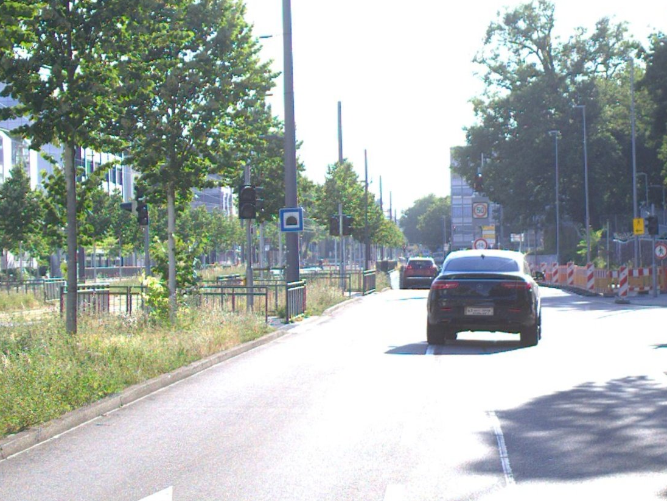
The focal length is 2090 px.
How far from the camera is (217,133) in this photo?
36.2m

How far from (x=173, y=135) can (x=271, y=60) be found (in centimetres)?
216

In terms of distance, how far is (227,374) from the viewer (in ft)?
90.5

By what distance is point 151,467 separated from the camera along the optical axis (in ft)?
50.8

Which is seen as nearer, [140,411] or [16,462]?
[16,462]

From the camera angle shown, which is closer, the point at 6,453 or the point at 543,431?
the point at 6,453

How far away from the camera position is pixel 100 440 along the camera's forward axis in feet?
58.2

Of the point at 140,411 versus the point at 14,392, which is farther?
the point at 140,411

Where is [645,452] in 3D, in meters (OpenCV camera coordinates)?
(2.53, 1.63, 16.87)

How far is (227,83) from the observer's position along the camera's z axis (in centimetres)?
3677

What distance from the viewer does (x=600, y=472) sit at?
49.8 feet

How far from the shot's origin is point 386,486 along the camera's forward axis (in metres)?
14.2

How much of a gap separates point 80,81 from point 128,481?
13099 mm

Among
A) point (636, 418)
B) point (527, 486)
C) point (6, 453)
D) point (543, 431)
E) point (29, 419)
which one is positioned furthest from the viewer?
point (636, 418)

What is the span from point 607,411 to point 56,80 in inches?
392

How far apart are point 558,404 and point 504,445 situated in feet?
16.9

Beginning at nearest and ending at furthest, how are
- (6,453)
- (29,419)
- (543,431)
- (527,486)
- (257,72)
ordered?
(527,486) → (6,453) → (29,419) → (543,431) → (257,72)

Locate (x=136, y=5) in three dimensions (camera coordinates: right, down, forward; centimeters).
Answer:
(-256, -317, 2727)

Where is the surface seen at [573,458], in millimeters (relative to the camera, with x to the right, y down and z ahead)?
(1881, 1615, 16305)

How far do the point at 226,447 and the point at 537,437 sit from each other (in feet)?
9.65

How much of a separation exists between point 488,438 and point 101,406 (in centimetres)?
423

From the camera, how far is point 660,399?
76.0ft

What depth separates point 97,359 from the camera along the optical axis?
25809 mm
